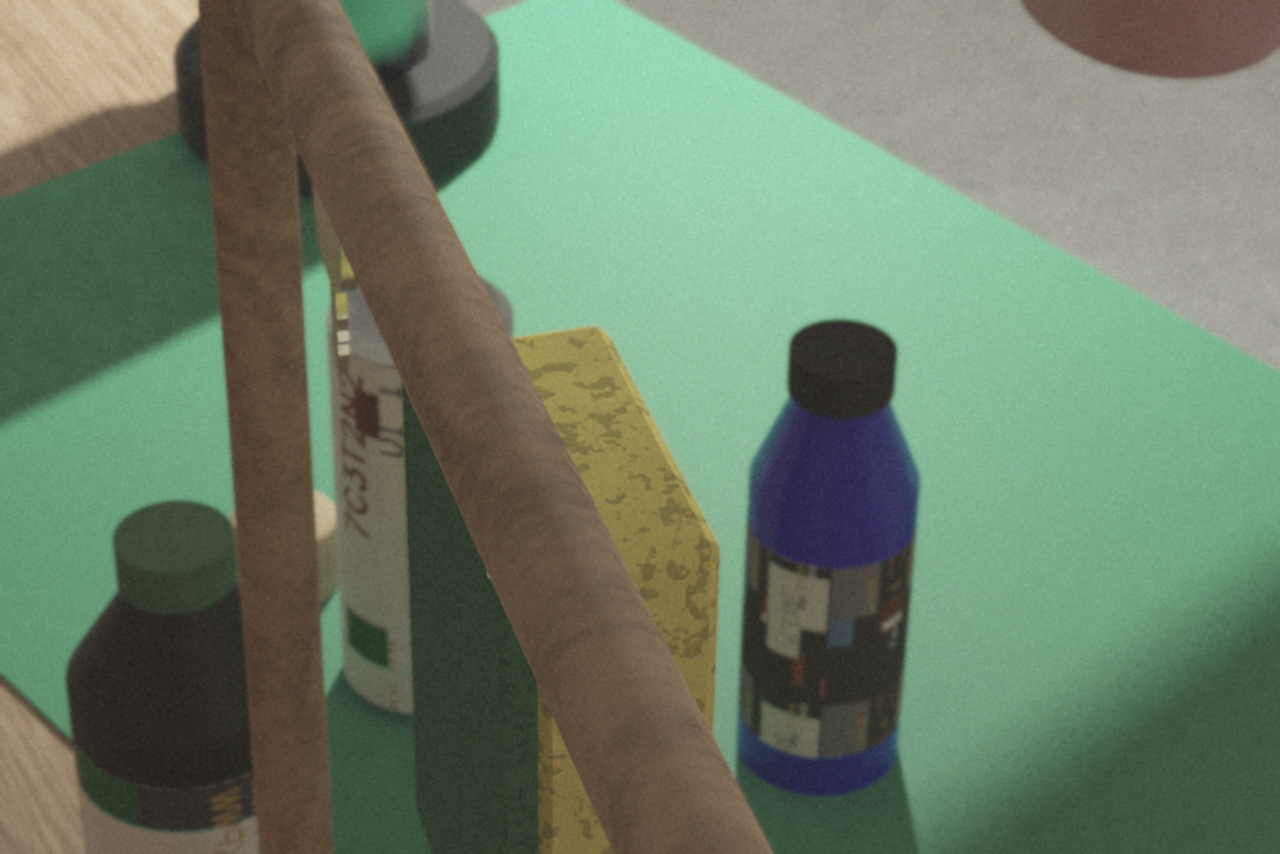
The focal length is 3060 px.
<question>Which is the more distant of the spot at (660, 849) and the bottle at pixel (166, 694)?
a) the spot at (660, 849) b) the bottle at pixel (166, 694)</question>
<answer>b)</answer>
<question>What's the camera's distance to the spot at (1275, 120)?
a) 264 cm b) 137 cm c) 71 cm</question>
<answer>a)</answer>
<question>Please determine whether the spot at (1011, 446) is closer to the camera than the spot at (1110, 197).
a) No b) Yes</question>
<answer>b)</answer>
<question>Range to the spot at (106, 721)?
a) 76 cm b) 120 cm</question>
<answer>a)</answer>
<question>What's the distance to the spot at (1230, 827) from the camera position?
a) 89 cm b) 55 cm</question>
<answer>a)</answer>
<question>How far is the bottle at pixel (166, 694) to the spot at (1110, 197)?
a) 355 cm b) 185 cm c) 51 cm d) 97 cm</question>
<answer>b)</answer>
